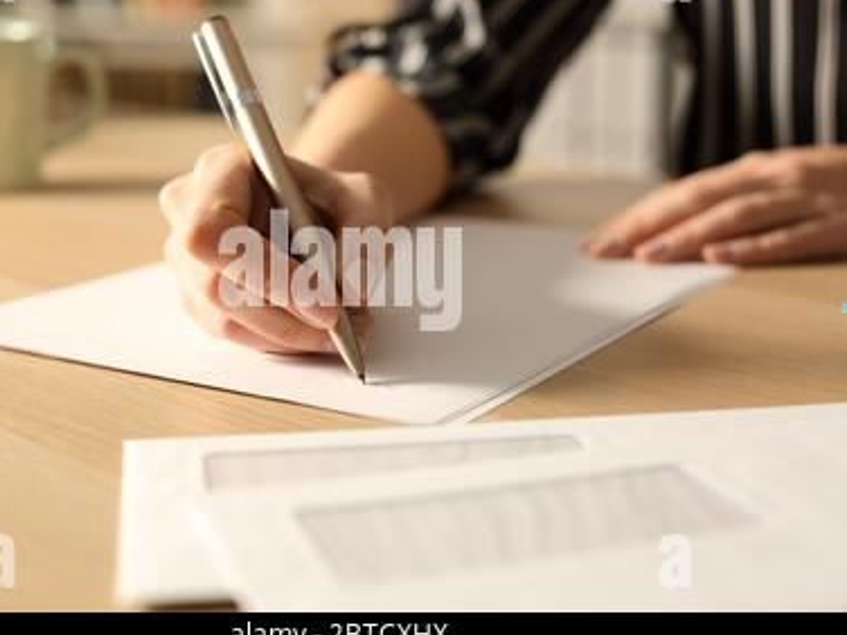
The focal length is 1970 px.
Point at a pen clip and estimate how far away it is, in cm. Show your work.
Position in the image: (215, 79)
Edge pixels: (194, 32), (235, 129)
Span in the image = √((235 - 194)² + (129 - 32)²) = 105 px
True span ≈ 3.8 cm
Distance from the camera = focal length · true span / span in the image = 1970 · 3.8 / 105 = 71.3 cm
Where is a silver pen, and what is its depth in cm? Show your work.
Position in the image: (264, 147)
Edge pixels: (206, 21), (363, 381)
Span in the image = √((363 - 206)² + (381 - 21)²) = 393 px
True span ≈ 13.8 cm
Distance from the camera = focal length · true span / span in the image = 1970 · 13.8 / 393 = 69.2 cm
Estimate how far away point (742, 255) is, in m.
0.81
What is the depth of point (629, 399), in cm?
64.3
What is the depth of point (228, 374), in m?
0.67
